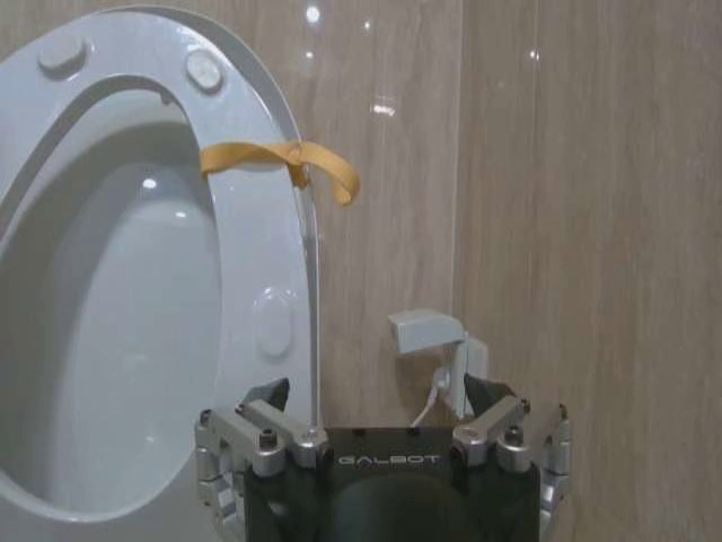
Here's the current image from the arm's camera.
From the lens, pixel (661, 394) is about 35.6 cm away.
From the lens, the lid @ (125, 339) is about 37.8 cm away.
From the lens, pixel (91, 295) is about 37.5 cm away.
